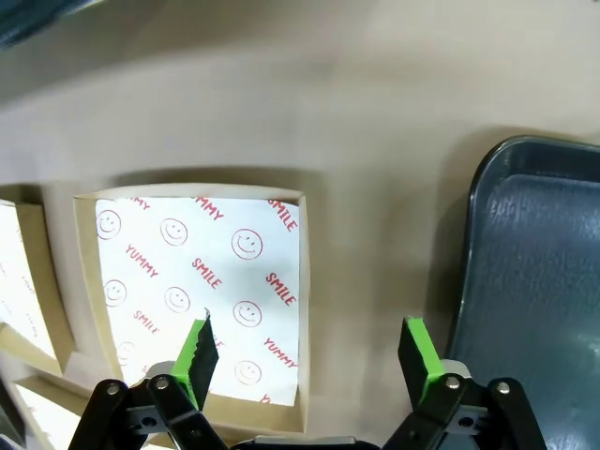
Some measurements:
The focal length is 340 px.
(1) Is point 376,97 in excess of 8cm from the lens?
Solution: yep
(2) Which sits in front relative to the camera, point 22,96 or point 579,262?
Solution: Should be point 579,262.
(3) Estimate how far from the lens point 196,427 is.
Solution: 7.1cm from the camera.
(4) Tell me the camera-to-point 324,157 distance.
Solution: Roughly 16.6cm.
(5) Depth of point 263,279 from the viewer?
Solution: 18.8cm or so.
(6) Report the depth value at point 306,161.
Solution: 16.8cm.
